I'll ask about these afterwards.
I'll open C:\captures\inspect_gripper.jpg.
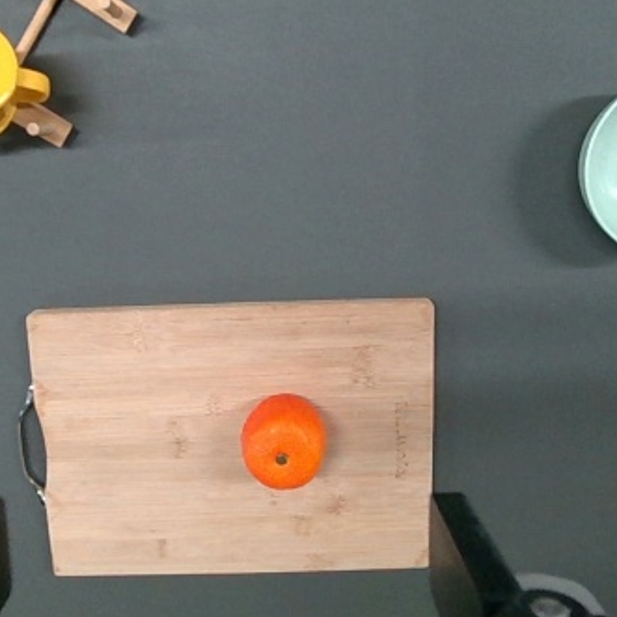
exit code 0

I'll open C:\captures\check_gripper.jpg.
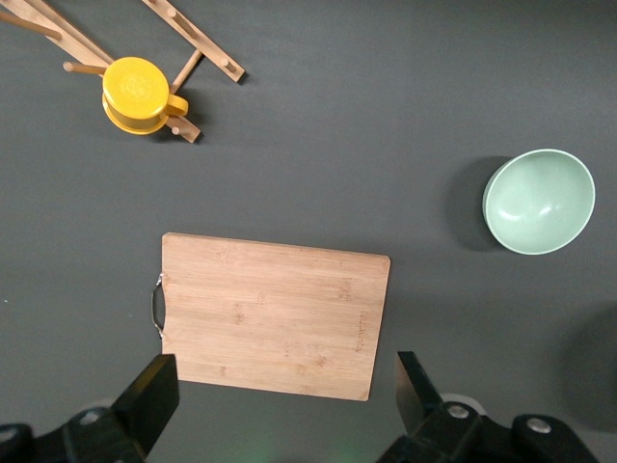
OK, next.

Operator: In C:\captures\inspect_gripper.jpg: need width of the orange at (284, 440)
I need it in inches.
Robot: 2.6
